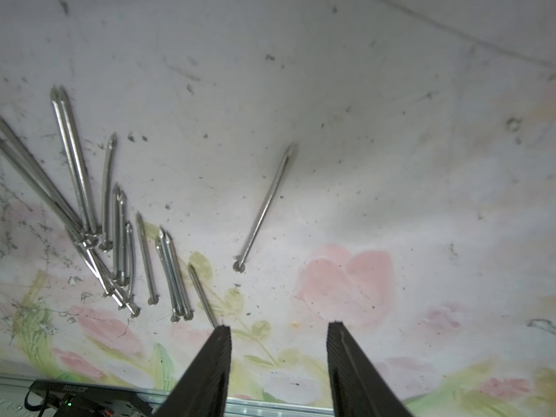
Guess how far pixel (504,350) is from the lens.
~14.1 cm
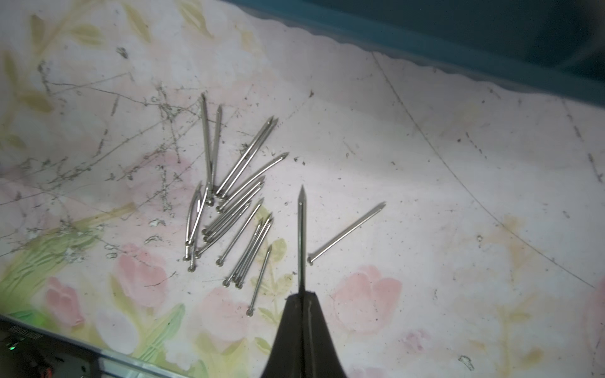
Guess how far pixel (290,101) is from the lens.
~14.6 cm
